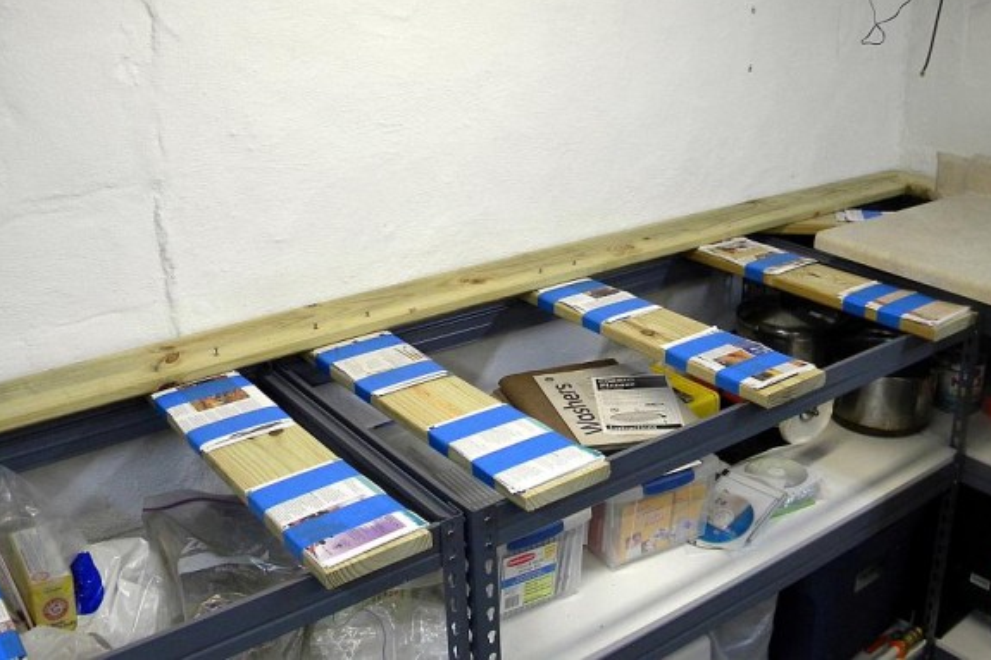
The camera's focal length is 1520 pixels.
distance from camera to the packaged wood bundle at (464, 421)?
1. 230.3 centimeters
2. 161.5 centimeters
1.
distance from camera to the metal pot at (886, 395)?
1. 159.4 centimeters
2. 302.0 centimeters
2.
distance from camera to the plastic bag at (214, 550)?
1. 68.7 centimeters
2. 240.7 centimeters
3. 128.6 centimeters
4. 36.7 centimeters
2.
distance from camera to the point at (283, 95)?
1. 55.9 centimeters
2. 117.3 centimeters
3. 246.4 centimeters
3.
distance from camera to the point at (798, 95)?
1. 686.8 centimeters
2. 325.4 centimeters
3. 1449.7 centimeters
2.
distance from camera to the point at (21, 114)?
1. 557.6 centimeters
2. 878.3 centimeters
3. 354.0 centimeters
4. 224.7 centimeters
4.
